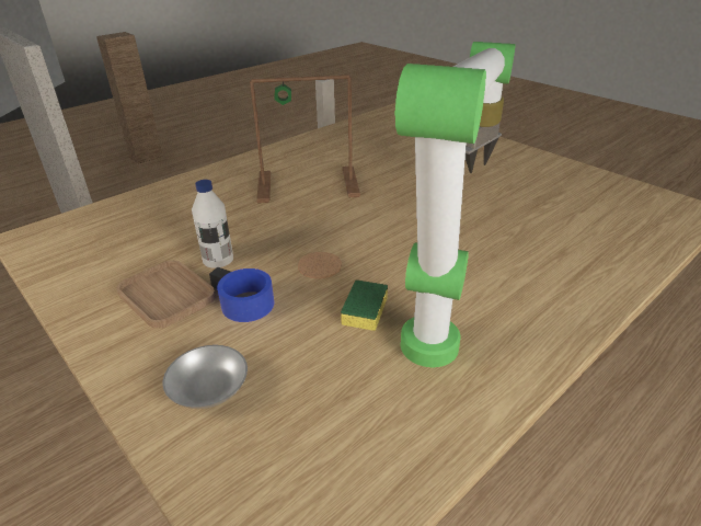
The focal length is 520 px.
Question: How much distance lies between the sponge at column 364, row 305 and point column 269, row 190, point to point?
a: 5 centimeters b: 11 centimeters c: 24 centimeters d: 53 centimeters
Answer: d

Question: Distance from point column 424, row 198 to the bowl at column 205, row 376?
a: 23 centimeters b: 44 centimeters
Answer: b

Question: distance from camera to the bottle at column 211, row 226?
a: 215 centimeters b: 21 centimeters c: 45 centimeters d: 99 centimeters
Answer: d

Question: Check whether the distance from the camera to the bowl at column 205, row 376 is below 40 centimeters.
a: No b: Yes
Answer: a

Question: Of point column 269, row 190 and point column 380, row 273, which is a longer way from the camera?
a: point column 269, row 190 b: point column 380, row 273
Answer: a

